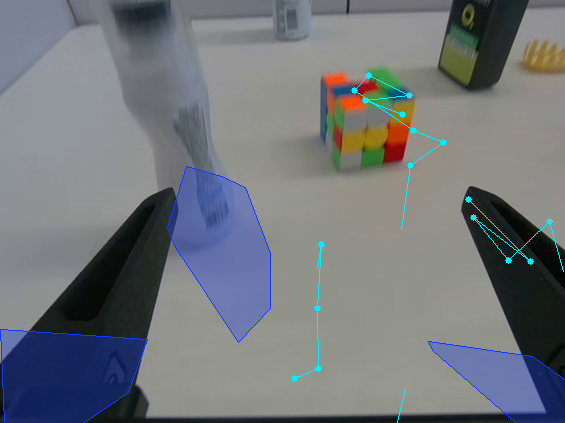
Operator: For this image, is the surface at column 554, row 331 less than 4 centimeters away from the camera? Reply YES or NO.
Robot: NO
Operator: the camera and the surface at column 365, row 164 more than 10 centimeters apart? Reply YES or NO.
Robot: YES
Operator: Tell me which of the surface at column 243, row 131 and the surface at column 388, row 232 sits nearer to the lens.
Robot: The surface at column 388, row 232
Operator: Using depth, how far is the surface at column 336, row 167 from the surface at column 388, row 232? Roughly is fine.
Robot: 8 centimeters
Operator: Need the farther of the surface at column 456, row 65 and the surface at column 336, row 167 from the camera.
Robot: The surface at column 456, row 65
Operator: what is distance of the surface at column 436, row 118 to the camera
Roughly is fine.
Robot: 35 centimeters
